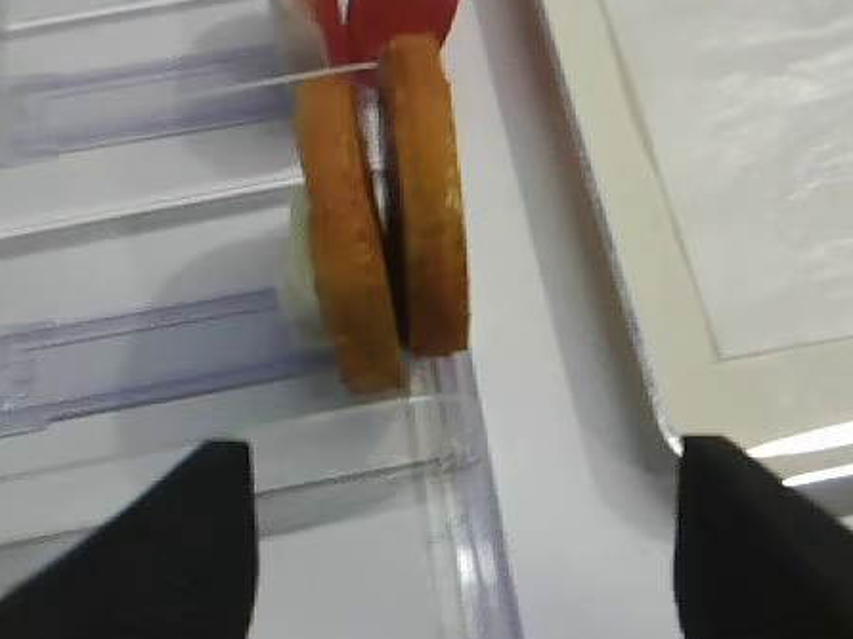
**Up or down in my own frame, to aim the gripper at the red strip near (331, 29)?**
up

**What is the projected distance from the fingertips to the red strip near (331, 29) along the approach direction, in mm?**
237 mm

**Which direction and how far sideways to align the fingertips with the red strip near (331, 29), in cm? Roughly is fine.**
4 cm left

